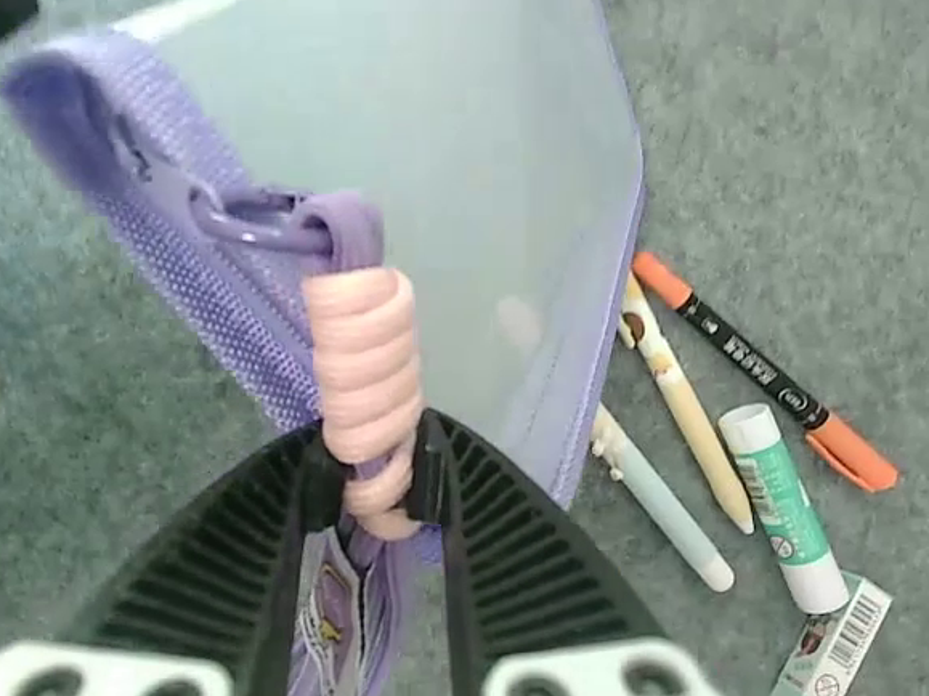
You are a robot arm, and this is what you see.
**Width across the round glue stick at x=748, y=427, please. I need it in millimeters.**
19

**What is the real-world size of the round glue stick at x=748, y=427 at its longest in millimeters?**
82

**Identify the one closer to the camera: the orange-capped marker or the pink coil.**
pink coil

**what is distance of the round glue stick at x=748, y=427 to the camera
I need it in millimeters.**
276

